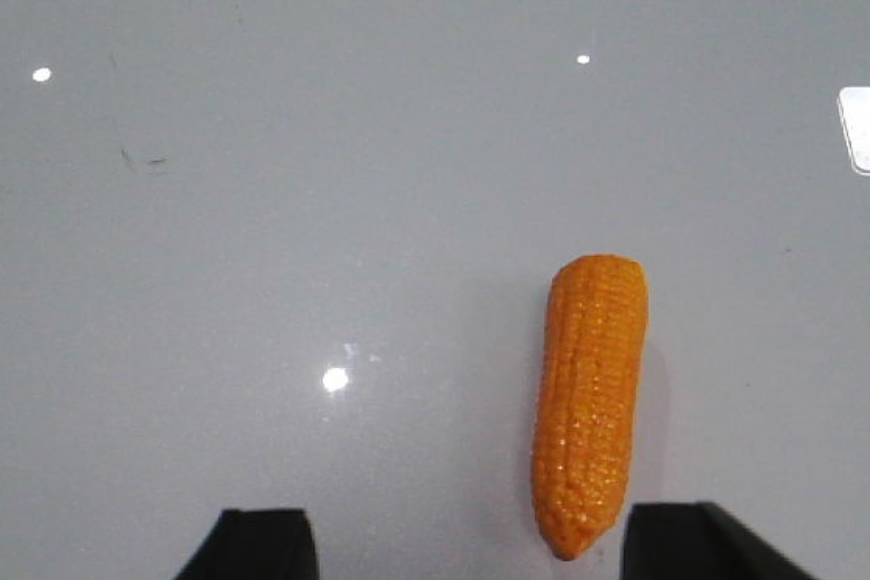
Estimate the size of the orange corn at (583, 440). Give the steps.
Physical size ≈ 13.3 cm
Endpoints: (570, 558), (604, 254)
Apparent size = √((604 − 570)² + (558 − 254)²) = 306 px
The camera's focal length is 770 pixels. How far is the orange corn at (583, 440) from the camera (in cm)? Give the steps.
Depth = focal length × physical size ÷ apparent size = 770 × 13.3 ÷ 306 = 33.5 cm
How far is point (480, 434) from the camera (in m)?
0.34
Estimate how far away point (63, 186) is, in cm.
44.0
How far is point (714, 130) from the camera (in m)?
0.44
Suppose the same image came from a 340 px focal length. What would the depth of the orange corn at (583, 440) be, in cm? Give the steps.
Depth = focal length × physical size ÷ apparent size = 340 × 13.3 ÷ 306 = 14.8 cm
